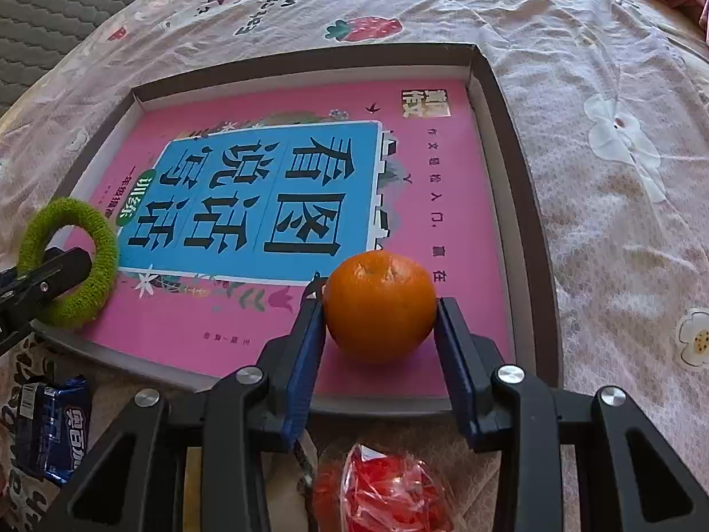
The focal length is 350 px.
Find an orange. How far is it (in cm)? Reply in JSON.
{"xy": [378, 304], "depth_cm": 10.1}
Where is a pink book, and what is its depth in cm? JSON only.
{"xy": [442, 194], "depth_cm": 17.8}
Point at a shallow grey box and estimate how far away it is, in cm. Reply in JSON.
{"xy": [522, 183], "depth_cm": 14.6}
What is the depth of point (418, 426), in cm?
11.5
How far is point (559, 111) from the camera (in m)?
0.219
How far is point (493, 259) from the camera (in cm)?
15.3
